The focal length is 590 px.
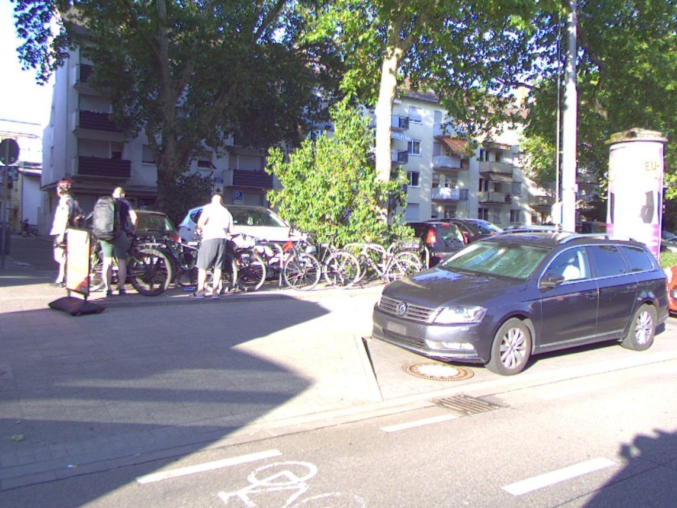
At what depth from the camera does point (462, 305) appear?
6.24 m

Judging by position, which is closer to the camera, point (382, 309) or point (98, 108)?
point (382, 309)

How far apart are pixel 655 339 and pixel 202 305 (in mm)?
6578

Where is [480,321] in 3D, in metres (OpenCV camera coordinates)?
(1.47, 0.67, 6.19)

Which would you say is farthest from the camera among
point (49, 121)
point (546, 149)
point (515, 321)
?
point (546, 149)

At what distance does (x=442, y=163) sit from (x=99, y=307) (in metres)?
47.0

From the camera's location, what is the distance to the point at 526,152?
50890 millimetres

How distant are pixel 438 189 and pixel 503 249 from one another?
1823 inches

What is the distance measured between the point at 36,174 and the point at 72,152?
784 inches

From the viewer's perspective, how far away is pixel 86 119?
35483mm

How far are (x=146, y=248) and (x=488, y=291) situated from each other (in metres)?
7.00

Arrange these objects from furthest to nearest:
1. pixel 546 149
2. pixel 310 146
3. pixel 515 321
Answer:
pixel 546 149
pixel 310 146
pixel 515 321

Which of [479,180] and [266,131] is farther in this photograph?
[479,180]

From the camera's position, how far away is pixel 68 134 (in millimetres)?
36051

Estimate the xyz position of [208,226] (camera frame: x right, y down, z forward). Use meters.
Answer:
(-2.08, -0.42, 9.33)

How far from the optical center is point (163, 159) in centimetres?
2610

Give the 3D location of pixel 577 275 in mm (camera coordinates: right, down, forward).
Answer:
(2985, 254, 7479)

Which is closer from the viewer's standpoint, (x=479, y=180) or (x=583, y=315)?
(x=583, y=315)

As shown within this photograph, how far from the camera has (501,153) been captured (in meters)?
58.9

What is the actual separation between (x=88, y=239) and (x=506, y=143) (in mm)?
54194

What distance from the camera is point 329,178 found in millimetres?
14145

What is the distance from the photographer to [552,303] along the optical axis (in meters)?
6.72

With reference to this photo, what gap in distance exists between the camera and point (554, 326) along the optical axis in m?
6.84
